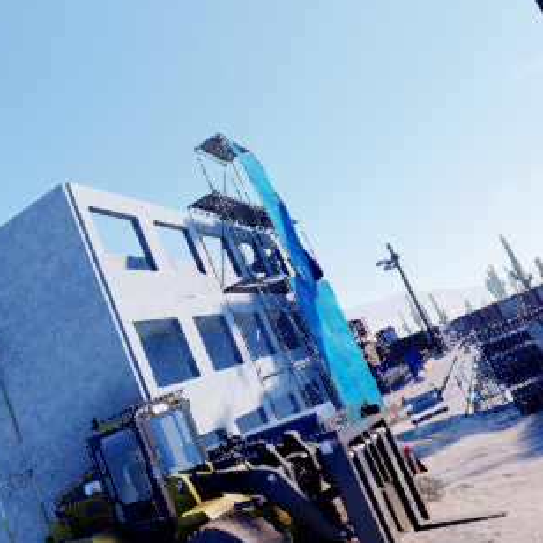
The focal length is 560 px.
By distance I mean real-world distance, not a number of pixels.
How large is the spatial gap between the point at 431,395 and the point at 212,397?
8.51m

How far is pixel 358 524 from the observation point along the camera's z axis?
8.75m

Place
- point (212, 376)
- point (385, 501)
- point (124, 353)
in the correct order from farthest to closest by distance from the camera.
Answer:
point (212, 376) > point (124, 353) > point (385, 501)

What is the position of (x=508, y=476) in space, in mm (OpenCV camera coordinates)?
(5088, 4633, 13275)

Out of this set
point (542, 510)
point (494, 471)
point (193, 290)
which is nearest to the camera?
point (542, 510)

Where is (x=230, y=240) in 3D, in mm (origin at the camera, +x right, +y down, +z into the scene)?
(-2247, -1368, 27923)

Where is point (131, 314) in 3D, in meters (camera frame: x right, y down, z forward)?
(-4.37, 1.40, 16.76)

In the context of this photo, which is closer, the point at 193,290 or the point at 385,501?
the point at 385,501

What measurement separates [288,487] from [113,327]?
332 inches

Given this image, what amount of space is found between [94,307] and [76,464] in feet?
16.1

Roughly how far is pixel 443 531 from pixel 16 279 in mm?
13876

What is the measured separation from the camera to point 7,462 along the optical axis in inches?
676

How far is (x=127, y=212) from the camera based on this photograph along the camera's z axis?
19.6m

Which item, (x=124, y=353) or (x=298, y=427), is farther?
(x=124, y=353)

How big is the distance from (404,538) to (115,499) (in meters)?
6.06

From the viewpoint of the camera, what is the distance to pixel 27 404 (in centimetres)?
1699

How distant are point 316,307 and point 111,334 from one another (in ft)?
49.3

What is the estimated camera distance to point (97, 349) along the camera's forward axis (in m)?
16.2

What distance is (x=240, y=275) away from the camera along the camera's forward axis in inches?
1075

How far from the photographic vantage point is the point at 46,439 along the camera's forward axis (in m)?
16.7

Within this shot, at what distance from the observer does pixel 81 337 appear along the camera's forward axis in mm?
16378

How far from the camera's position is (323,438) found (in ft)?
29.4
